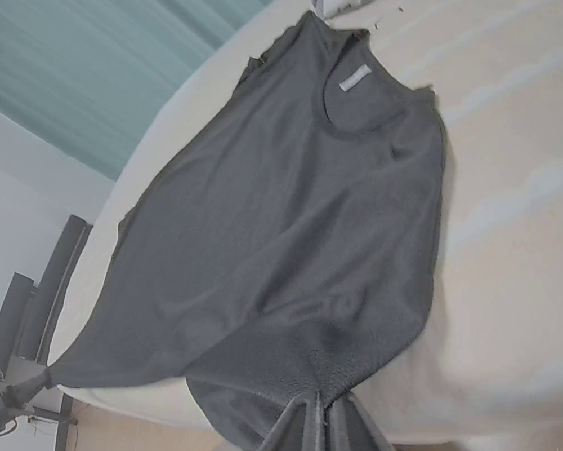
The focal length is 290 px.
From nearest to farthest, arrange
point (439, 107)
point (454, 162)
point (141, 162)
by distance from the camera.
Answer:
point (454, 162) → point (439, 107) → point (141, 162)

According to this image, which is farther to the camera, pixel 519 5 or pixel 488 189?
pixel 519 5

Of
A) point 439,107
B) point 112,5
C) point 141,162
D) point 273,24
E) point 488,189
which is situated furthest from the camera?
point 112,5

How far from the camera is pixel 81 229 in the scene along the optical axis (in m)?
2.230

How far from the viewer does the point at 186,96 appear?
103.1 cm

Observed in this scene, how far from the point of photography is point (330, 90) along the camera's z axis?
268 mm

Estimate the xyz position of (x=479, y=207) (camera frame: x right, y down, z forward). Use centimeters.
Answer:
(9.1, -0.9, 11.6)

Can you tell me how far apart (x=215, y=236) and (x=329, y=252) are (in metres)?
0.149

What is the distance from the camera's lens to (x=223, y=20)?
1482 millimetres

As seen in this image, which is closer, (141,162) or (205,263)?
(205,263)

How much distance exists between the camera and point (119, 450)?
1.062 meters

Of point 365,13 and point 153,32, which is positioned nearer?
point 365,13

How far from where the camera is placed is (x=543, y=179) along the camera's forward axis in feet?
0.320

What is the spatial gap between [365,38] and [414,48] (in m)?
0.084

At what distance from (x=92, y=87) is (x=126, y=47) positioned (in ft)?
1.471

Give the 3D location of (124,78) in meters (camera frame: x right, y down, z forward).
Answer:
(-1.098, -1.009, 1.795)

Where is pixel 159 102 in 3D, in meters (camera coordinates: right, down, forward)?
(-0.887, -0.877, 1.971)

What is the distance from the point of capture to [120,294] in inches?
16.37

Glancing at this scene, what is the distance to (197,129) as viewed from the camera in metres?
0.572

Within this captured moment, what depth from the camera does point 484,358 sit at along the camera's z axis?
0.091 metres

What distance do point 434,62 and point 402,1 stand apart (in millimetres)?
170

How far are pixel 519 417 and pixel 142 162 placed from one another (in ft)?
3.434

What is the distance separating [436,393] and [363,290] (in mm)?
56
